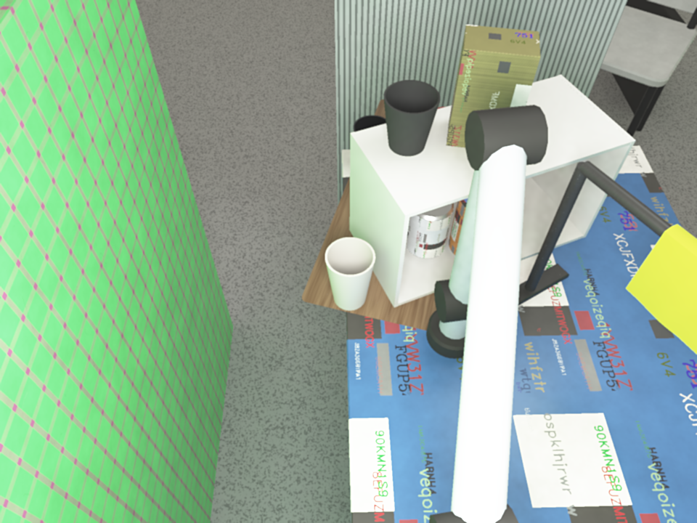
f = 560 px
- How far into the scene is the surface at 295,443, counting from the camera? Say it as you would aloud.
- one hundred fifty-six centimetres
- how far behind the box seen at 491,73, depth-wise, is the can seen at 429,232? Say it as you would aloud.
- twenty centimetres
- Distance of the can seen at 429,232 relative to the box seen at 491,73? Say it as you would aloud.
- twenty-nine centimetres
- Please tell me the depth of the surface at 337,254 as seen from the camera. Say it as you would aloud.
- ninety-two centimetres
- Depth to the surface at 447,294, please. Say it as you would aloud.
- eighty-one centimetres
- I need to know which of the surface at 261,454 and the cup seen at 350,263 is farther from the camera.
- the surface at 261,454
